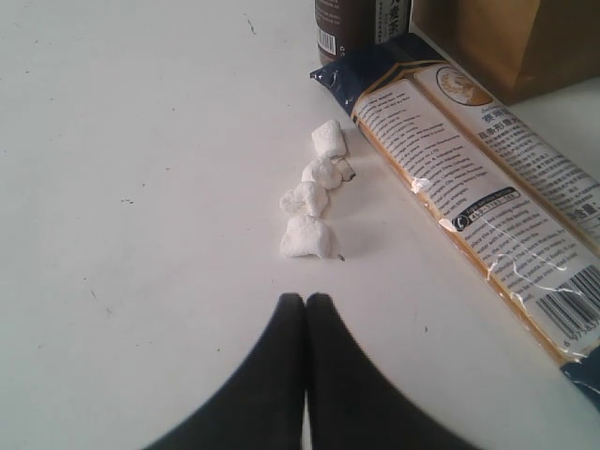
So how far away from us is point (386, 227) in this picture (cm)?
Answer: 27.9 cm
Please determine how far apart point (459, 252) and point (410, 127) are. In cm, please.
Answer: 8.2 cm
Check whether the distance from the camera to point (57, 375) is below 54 cm. (yes/no)
Answer: yes
Who is nearer to the camera, point (333, 347) or point (147, 288)?
Answer: point (333, 347)
Which lies at the greater depth: point (202, 51) or point (459, 252)?
Answer: point (202, 51)
Quick one: depth of point (410, 127) (cm)?
Answer: 28.8 cm
Between point (57, 375) and point (333, 347), what's the distance (cm)?
Answer: 20.7 cm
How far is point (147, 288) located from point (202, 51) (cm)?
Answer: 24.5 cm
